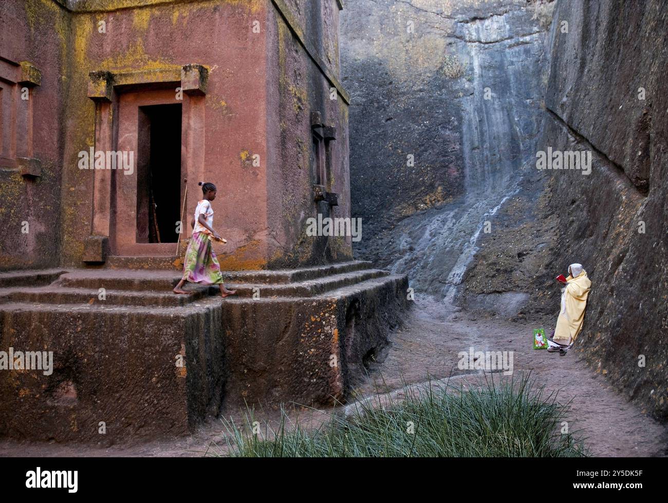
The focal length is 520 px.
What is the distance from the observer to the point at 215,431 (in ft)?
13.7

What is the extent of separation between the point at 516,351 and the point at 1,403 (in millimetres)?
5483

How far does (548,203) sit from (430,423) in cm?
797

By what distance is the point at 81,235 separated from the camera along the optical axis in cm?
590

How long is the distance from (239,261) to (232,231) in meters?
0.33

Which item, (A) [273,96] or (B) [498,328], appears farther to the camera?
(B) [498,328]

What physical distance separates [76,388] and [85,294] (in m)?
0.84

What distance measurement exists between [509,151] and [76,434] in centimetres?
1215

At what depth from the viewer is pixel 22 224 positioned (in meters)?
5.55

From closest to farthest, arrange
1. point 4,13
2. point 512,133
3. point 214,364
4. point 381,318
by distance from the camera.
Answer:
point 214,364
point 4,13
point 381,318
point 512,133

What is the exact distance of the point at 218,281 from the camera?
190 inches

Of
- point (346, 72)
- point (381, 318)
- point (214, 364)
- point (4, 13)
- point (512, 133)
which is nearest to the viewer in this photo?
point (214, 364)

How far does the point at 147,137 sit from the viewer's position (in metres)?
6.20

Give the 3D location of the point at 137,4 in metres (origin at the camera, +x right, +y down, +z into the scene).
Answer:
(-2.25, -2.83, 5.94)

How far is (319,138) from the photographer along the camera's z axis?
24.5 ft

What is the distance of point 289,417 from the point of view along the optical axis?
14.8 feet

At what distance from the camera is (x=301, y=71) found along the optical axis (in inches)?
263

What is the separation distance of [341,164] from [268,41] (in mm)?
3402

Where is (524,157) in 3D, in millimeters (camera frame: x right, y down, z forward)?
(4862, -2382, 13195)

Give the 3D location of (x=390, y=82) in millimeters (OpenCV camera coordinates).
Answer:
(1690, -5078, 15562)

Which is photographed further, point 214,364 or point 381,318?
point 381,318

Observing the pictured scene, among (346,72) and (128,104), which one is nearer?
(128,104)

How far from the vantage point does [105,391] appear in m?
4.20
